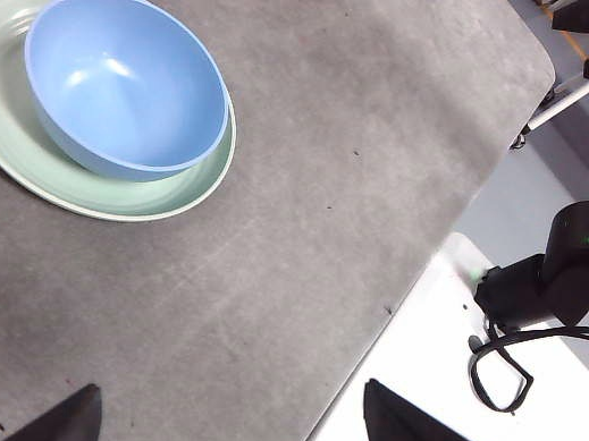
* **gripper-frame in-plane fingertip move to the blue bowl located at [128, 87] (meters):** 0.083 to the left, 0.065 up
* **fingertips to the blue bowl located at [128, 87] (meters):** 0.341
